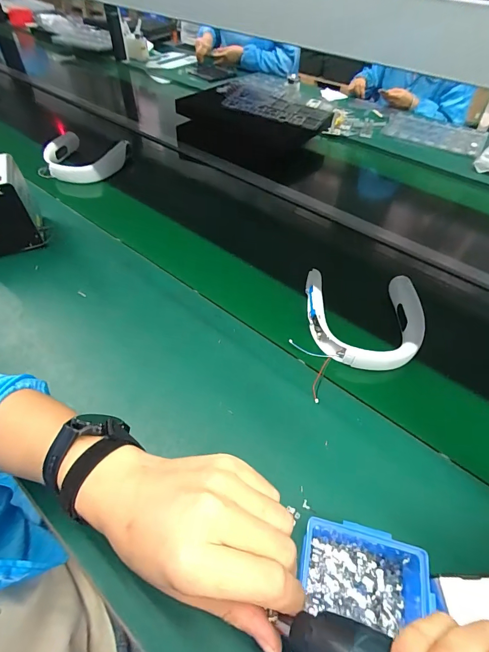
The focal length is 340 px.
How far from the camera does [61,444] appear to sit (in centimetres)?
29.1

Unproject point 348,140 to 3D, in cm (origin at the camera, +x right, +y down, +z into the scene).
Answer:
(36.1, -64.5, 117.2)

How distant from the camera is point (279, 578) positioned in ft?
0.60

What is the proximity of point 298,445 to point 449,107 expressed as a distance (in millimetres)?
1585

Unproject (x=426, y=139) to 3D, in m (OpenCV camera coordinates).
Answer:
(0.651, -0.665, 1.206)

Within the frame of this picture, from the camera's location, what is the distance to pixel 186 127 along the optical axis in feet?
3.80

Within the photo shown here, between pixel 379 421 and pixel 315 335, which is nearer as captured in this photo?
pixel 379 421

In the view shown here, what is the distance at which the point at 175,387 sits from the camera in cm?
55.1

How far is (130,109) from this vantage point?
73.10 inches

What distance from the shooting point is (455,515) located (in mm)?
395

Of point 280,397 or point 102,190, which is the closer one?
point 280,397

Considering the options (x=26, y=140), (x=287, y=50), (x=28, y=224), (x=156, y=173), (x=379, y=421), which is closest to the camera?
(x=379, y=421)

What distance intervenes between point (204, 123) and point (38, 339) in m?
0.92

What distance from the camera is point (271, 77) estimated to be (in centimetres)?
155.2

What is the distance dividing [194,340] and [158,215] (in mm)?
438

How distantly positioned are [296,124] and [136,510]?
111.9 centimetres

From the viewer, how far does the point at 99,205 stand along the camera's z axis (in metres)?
0.94

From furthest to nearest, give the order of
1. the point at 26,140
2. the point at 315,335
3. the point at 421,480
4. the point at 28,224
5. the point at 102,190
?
1. the point at 26,140
2. the point at 102,190
3. the point at 28,224
4. the point at 315,335
5. the point at 421,480

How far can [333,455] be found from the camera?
468 millimetres

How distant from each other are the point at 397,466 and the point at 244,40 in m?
1.82

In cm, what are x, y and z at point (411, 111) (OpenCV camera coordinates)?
(68.5, -87.9, 138.4)

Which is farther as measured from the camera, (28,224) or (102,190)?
(102,190)

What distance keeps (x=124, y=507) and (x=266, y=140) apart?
118.5cm
